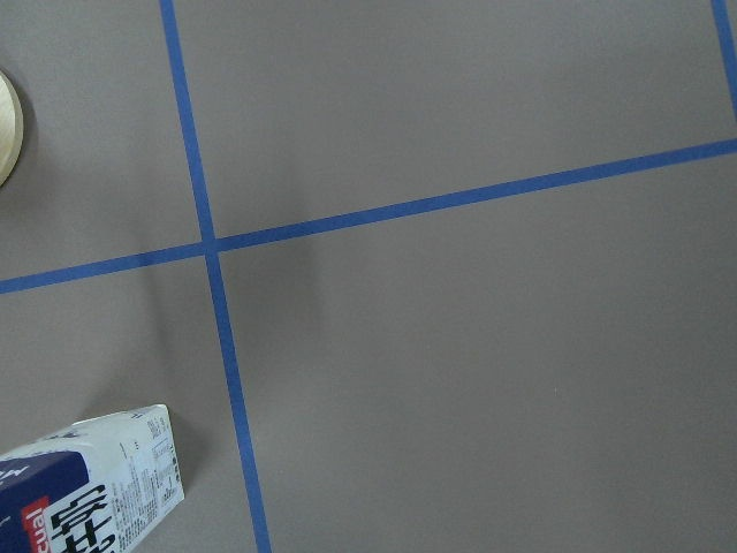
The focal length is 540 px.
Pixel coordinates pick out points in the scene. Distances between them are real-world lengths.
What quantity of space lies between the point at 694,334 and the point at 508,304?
13.6 centimetres

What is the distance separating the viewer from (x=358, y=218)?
1.305 feet

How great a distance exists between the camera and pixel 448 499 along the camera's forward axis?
39.1 centimetres

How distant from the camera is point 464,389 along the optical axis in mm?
393

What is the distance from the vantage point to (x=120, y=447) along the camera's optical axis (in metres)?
0.330

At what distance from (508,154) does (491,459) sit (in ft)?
0.732

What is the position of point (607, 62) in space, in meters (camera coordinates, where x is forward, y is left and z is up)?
(0.394, -0.176, 0.160)

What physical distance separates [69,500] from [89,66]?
31.3cm

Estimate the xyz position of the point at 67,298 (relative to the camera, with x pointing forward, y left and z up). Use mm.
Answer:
(405, 228, -15)

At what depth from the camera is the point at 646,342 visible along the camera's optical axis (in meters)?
0.388

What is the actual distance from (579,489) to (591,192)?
216 mm

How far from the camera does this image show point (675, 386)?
387mm

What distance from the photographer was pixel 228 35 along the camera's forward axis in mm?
405

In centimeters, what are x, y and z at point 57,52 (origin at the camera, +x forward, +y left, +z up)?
(40.9, 24.0, 17.5)

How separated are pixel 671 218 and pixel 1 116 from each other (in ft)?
1.644

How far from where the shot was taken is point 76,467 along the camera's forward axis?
0.289m

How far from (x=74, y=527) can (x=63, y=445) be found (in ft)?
0.158

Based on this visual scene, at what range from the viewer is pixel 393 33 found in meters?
0.400
